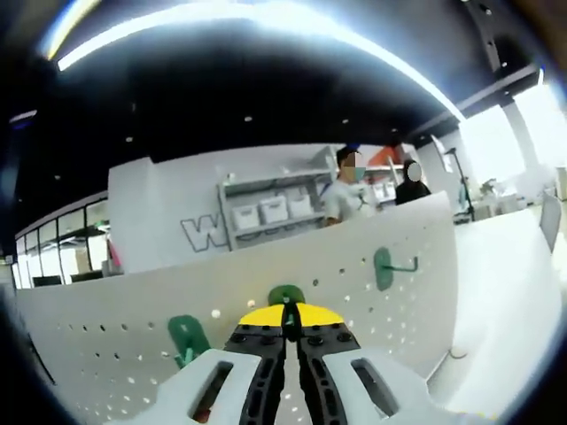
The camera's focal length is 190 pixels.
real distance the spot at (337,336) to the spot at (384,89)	11.0 feet
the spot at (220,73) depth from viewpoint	4.9 feet
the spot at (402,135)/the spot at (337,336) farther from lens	the spot at (402,135)
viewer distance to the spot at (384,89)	7.3 feet
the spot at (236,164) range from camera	8.6 feet
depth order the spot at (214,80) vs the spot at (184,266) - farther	the spot at (214,80)
